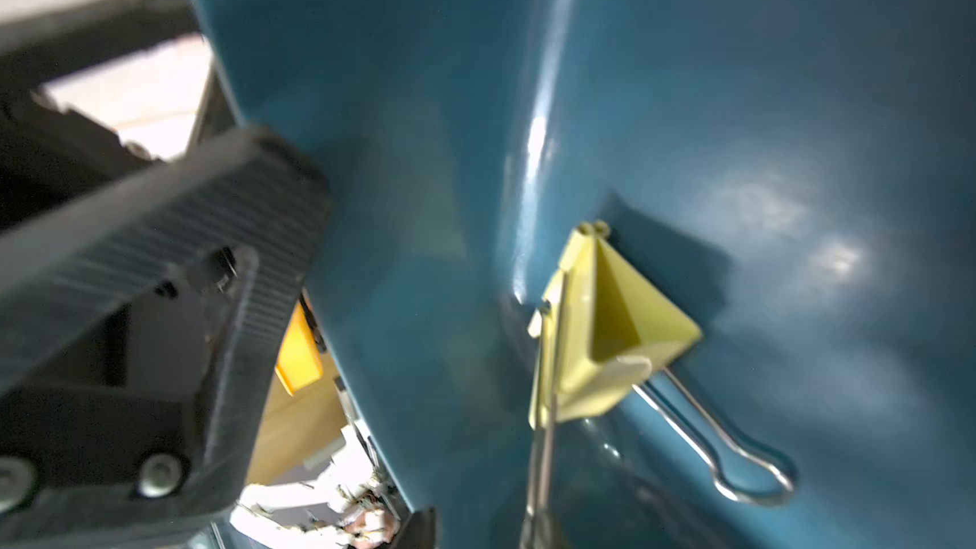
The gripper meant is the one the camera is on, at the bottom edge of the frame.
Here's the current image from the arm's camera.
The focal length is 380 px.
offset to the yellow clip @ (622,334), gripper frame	right: 1.1 inches, up: 1.9 inches and forward: 0.2 inches
